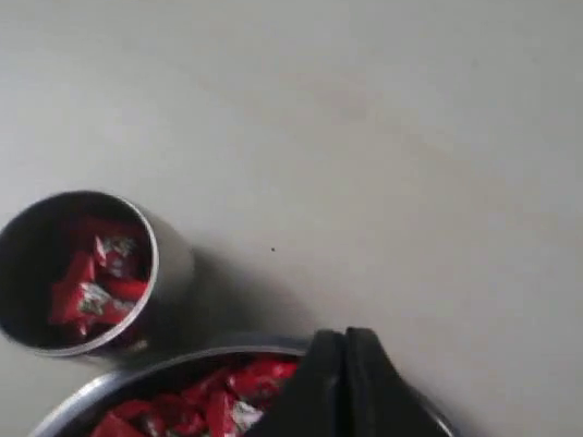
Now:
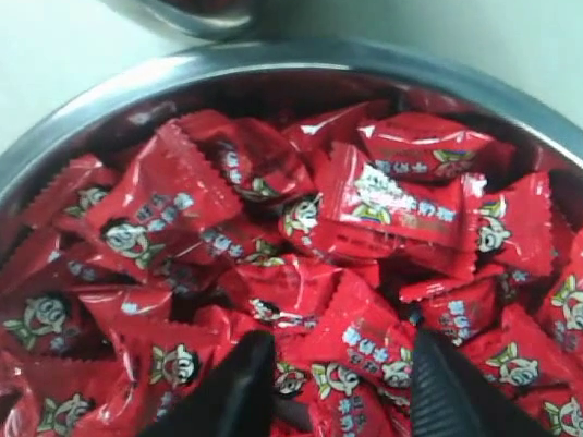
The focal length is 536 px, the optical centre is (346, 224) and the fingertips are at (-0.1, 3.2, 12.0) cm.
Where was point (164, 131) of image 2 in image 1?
[105, 419]
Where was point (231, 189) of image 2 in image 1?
out of view
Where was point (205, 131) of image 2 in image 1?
[131, 412]
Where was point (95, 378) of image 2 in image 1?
out of view
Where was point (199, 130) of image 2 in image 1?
[128, 413]
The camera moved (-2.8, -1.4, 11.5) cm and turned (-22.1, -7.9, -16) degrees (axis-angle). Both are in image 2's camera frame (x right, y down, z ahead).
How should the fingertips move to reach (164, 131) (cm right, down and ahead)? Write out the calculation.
In image 1: (105, 419)
Lens distortion: small, but the point shifts too little to triangulate reliably
Depth ≈ 14.2 cm
Right of the camera = (x - centre x) × depth / focal length = (164 - 346) × 14.2 / 536 = -4.8 cm
Down from the camera = (y - centre y) × depth / focal length = (131 - 224) × 14.2 / 536 = -2.5 cm
From the fingertips = (right, down, depth) - fingertips = (-4.8, -2.5, 14.2) - (-0.1, 3.2, 12.0) = (-4.7, -5.7, 2.2) cm
Is that point where the fingertips would close? no
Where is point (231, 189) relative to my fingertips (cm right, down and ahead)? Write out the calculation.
In image 1: out of view, so can't triangulate
Depth ≈ 15.0 cm
Right of the camera = (x - centre x) × depth / focal length = (231 - 346) × 15.0 / 536 = -3.2 cm
Down from the camera = (y - centre y) × depth / focal length = (189 - 224) × 15.0 / 536 = -1.0 cm
From the fingertips = (right, down, depth) - fingertips = (-3.2, -1.0, 15.0) - (-0.1, 3.2, 12.0) = (-3.1, -4.2, 3.0) cm
Is that point where the fingertips would close? no
